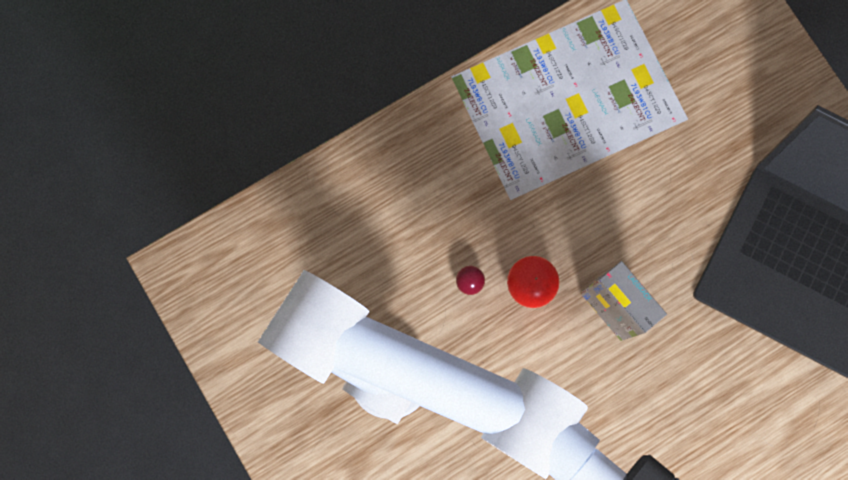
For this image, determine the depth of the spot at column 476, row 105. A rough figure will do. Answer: 1.6 meters
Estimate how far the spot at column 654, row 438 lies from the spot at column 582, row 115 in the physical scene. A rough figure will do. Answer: 0.5 meters
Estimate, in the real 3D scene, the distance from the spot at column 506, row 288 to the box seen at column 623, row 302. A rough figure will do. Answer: 0.2 meters
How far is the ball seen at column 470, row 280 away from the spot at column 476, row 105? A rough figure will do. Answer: 0.3 meters
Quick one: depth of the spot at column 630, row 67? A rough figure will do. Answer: 1.6 meters
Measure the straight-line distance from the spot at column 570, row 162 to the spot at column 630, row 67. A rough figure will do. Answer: 0.2 meters
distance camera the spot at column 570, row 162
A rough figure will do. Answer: 1.6 meters
